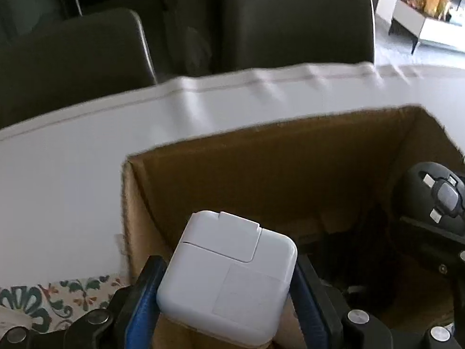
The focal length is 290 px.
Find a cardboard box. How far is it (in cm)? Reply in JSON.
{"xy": [302, 177], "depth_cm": 23.3}
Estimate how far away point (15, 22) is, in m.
0.92
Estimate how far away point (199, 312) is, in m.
0.09
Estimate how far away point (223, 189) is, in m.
0.22
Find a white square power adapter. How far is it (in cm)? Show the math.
Position in the image: (226, 282)
Edges: (172, 257), (285, 298)
Span in the image = sqrt((285 - 172)**2 + (298 - 257)**2) = 120 px
Real span ~ 4.2 cm
Distance = focal length * real span / span in the image = 290 * 4.2 / 120 = 10.2 cm
